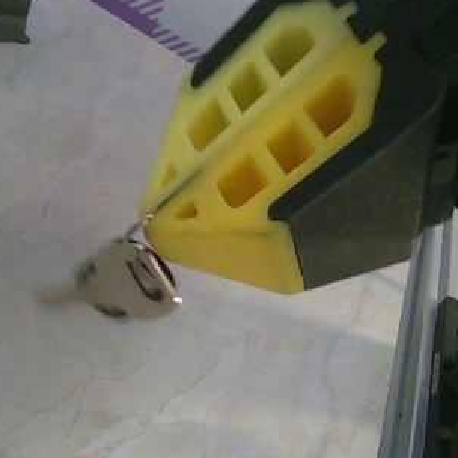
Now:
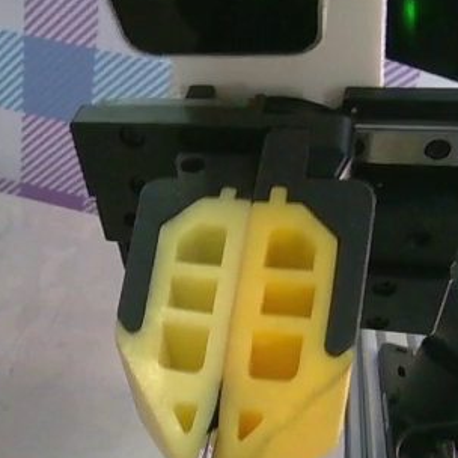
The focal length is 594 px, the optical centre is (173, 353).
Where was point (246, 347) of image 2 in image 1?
moved
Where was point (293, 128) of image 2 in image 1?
out of view
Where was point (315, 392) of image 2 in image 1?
moved
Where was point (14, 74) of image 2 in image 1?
out of view
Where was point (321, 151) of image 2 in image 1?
moved
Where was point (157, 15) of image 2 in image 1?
moved
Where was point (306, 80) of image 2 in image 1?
out of view
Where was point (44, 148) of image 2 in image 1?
out of view
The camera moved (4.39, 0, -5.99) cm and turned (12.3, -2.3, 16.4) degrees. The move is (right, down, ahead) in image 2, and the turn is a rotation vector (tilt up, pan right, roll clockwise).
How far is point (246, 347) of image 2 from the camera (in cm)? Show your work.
In image 1: it moved, so can't triangulate
Estimated depth ~ 11.9 cm
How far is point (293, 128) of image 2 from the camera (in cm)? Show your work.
In image 1: out of view, so can't triangulate
Estimated depth ~ 13.5 cm
